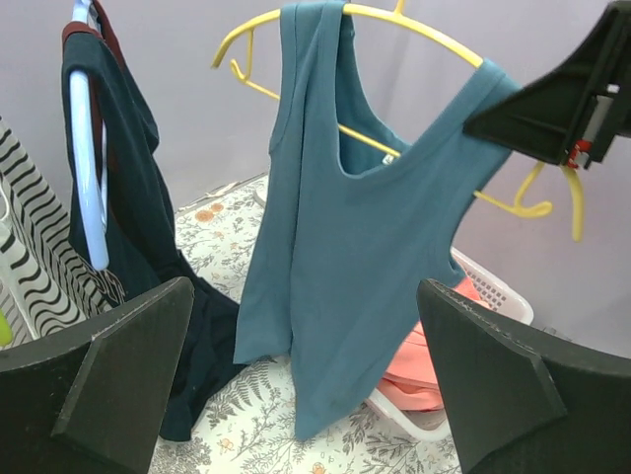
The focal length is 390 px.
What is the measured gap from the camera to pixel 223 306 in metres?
0.644

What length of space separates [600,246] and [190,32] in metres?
0.796

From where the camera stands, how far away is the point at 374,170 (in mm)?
369

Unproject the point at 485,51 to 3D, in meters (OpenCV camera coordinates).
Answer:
(0.287, -0.304, 0.618)

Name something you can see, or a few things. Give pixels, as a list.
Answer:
- hanger [413, 26]

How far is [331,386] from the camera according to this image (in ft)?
1.627

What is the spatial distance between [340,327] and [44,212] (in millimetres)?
410

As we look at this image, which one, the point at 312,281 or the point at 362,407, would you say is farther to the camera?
the point at 362,407

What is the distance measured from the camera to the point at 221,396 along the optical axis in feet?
1.906

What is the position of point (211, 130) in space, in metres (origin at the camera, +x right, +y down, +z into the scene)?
(-0.212, -0.241, 0.849)

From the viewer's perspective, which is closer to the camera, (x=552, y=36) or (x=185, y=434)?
(x=185, y=434)

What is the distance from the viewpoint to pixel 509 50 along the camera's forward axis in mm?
595

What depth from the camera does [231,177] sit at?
3.191 ft

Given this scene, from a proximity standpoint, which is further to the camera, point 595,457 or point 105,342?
point 105,342

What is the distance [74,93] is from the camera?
10.52 inches

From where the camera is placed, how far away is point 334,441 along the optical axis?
0.556 metres

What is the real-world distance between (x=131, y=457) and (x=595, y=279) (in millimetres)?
782

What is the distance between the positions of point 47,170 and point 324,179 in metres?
0.506
